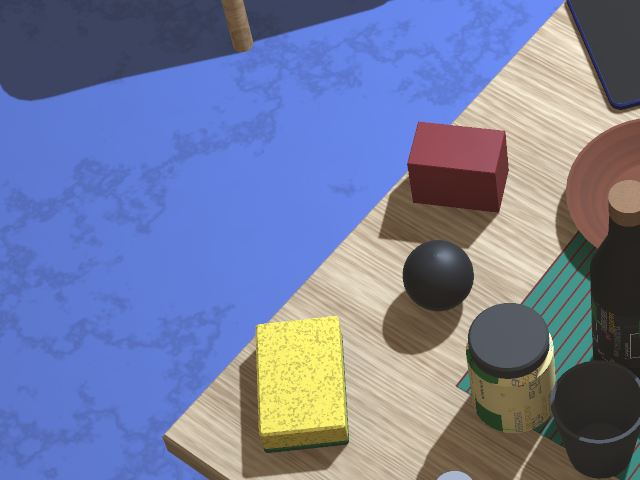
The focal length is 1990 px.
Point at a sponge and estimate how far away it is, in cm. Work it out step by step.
Location: (301, 384)
Edge pixels: (296, 320), (305, 448)
Span in pixels = sqrt((305 - 296)^2 + (448 - 320)^2) = 128 px
Actual span: about 11.1 cm
Depth = focal length * actual span / span in pixels = 1990 * 11.1 / 128 = 172.6 cm
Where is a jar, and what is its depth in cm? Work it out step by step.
Location: (511, 367)
Edge pixels: (468, 370), (554, 365)
Span in pixels = sqrt((554 - 468)^2 + (370 - 365)^2) = 86 px
Actual span: about 6.7 cm
Depth = focal length * actual span / span in pixels = 1990 * 6.7 / 86 = 155.0 cm
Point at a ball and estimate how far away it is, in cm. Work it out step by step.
Location: (438, 275)
Edge pixels: (402, 276), (473, 276)
Span in pixels = 473 - 402 = 71 px
Actual span: about 5.9 cm
Depth = focal length * actual span / span in pixels = 1990 * 5.9 / 71 = 165.4 cm
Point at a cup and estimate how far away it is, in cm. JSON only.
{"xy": [598, 414], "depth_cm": 159.7}
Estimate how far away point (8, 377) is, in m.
2.435
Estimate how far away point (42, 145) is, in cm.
264.0
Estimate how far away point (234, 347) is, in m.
2.418
